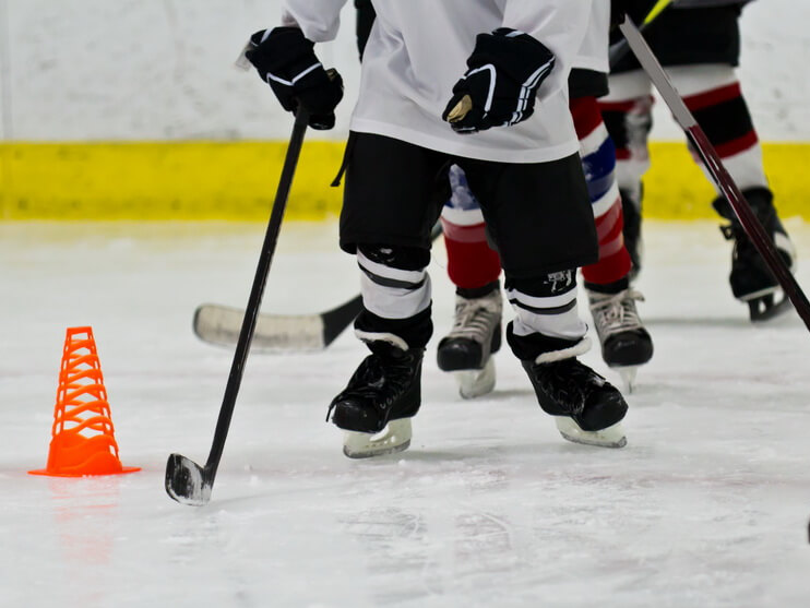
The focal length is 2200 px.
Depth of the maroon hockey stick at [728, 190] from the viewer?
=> 3.82 meters
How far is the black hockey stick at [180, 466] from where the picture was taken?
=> 3.38 meters
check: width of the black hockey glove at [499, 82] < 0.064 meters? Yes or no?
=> No
